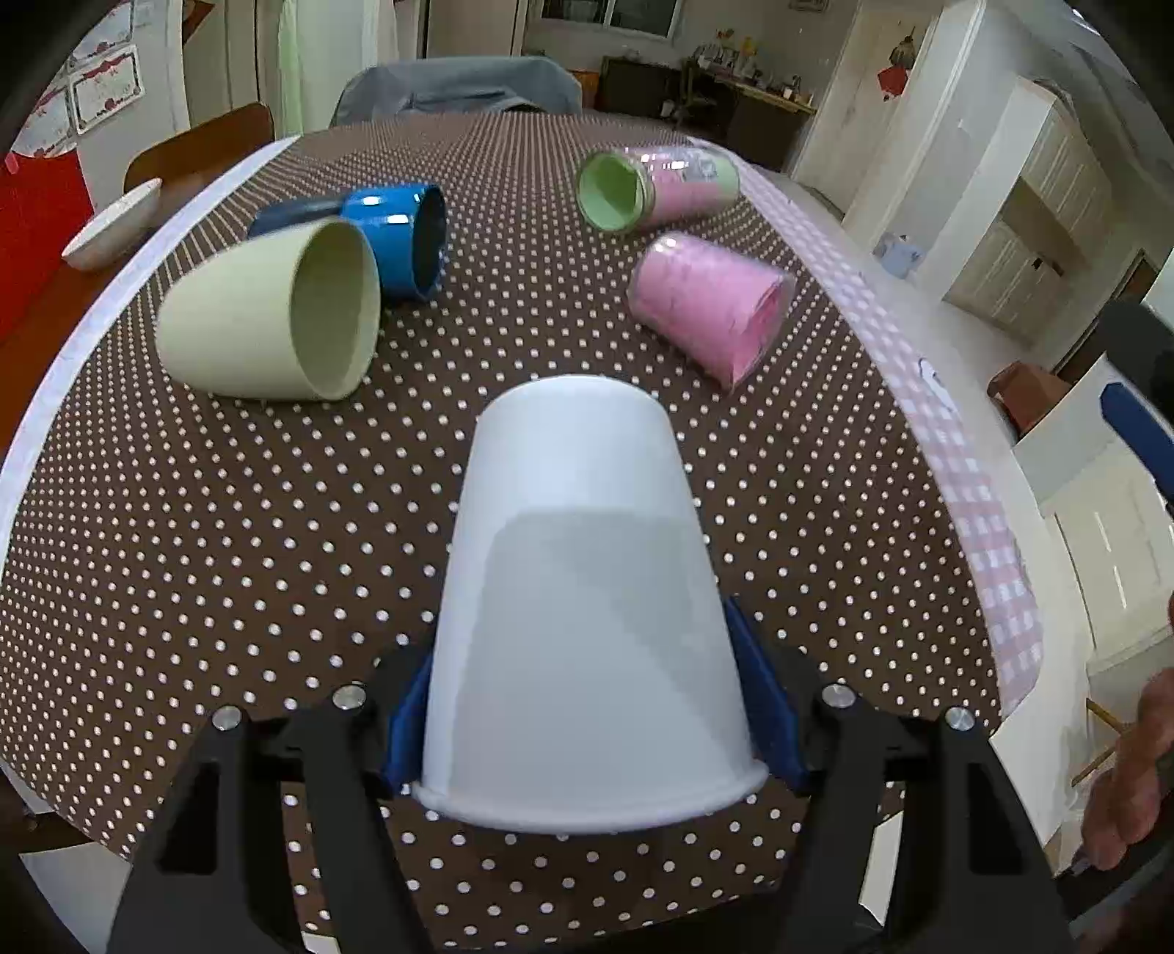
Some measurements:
I need to know which is nearer the camera, the pink cup at (711, 299) or the white paper cup at (585, 697).
Should be the white paper cup.
Can the hand, opened 0.03m, get around the white paper cup at (585, 697)? Write 1 for yes and 0 for no.
0
